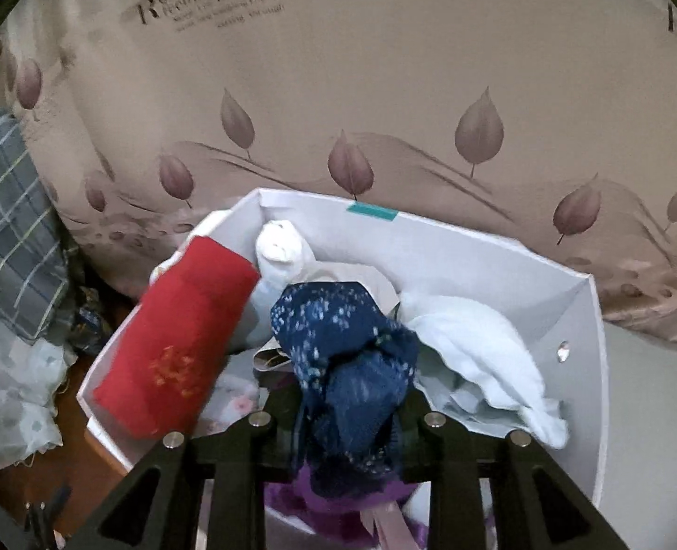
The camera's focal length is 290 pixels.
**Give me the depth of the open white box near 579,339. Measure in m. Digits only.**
0.151

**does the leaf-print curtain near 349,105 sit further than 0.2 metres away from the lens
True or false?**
True.

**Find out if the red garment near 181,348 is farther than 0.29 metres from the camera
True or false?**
False.

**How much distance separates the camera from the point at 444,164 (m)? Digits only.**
0.295

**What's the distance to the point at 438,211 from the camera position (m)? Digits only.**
0.353

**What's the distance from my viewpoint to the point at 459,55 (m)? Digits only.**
0.187

